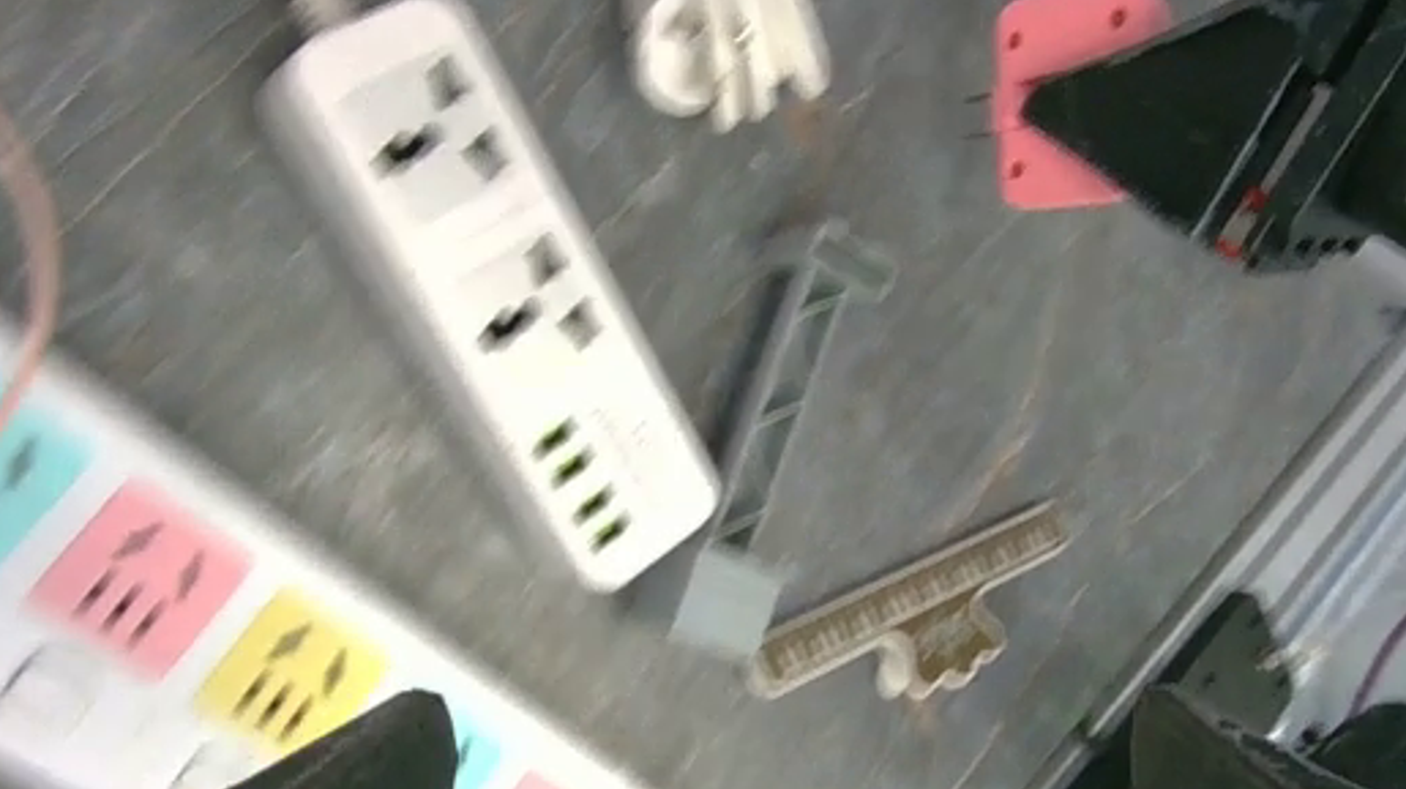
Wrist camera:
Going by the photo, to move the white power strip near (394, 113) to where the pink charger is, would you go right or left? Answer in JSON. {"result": "right"}
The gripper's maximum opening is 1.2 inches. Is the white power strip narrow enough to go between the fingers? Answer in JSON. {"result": false}
